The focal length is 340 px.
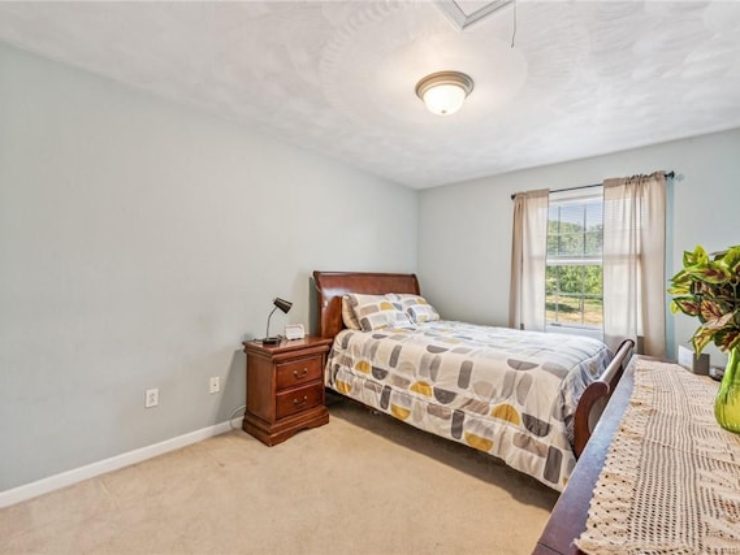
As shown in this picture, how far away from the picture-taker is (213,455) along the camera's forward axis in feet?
7.54

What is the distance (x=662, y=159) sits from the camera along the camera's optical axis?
9.30 ft

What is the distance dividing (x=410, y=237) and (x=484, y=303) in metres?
1.28

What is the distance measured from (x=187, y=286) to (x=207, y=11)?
1.65 metres

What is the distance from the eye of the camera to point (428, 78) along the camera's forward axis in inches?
76.9

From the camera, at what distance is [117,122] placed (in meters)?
2.18

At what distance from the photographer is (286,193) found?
3057 millimetres

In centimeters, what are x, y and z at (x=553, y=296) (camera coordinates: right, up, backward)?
(195, -21, -353)

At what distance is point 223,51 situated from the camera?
1.84 metres

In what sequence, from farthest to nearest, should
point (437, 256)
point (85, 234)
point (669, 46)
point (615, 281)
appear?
point (437, 256), point (615, 281), point (85, 234), point (669, 46)

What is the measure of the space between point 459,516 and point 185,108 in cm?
308

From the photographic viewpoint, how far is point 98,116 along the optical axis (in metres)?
2.11

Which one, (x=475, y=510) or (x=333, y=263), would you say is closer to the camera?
(x=475, y=510)

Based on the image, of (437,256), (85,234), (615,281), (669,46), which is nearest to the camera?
(669,46)

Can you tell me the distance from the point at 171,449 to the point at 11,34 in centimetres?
250

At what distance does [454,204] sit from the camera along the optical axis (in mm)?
4200

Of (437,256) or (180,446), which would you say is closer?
(180,446)

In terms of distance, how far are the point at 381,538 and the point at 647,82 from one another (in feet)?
9.51

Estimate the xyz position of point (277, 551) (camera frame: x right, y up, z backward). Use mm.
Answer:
(-403, -1210, -1516)

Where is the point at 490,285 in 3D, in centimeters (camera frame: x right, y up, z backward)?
(139, -9, -385)

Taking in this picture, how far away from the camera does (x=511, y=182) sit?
3711mm

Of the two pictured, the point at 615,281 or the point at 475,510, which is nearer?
the point at 475,510

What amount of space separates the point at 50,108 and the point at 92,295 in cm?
107
